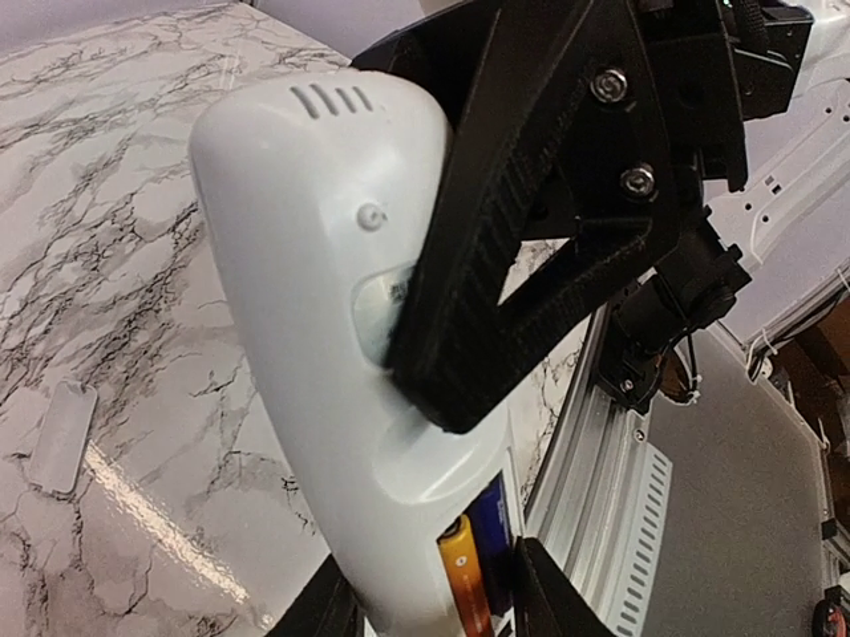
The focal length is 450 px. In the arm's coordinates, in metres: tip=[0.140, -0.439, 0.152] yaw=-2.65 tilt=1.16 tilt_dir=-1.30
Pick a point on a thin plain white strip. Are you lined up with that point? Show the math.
Thin plain white strip: pixel (60, 435)
Going straight down, the gripper lands at: (438, 560)
Gap right in the image ≈ -0.149 m
Gap up in the image ≈ 0.049 m
Image right, in the arm's axes = (cos(yaw), sin(yaw)) = (cos(-2.65), sin(-2.65)) = (-0.882, -0.472)
Image up, in the arm's axes = (-sin(yaw), cos(yaw)) = (0.472, -0.882)
Move = gap right * image right + gap up * image up = -0.149 * (-0.882, -0.472) + 0.049 * (0.472, -0.882) = (0.155, 0.027) m
New position = tip + move = (0.140, -0.439) + (0.155, 0.027) = (0.295, -0.412) m
Distance to move = sqrt(0.155^2 + 0.027^2) = 0.157 m
Lined up (within 0.02 m)? 0.157 >= 0.02, so no
